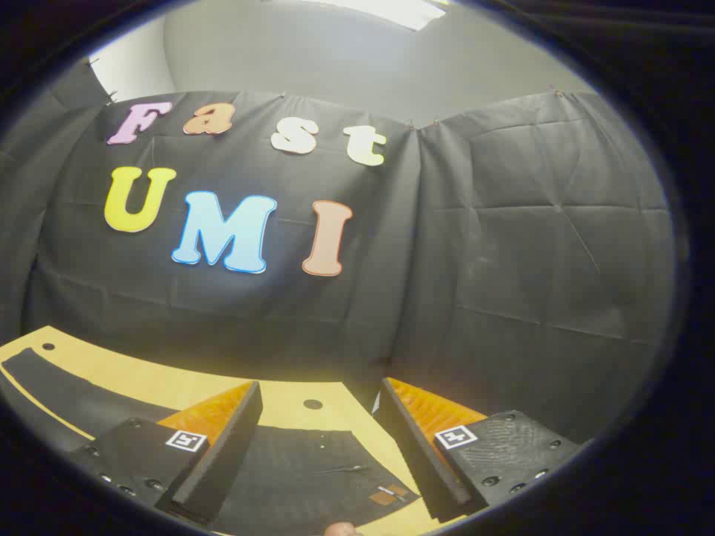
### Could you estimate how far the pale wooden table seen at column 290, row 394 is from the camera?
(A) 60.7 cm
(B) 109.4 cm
(A) 60.7 cm

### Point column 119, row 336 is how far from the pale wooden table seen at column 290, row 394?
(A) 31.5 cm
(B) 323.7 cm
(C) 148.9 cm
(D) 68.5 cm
(D) 68.5 cm

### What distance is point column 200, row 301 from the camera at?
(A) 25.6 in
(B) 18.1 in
(A) 25.6 in

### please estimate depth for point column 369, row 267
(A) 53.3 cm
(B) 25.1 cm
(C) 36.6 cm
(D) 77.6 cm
(D) 77.6 cm

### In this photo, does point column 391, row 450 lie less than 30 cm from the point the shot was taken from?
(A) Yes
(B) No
(B) No

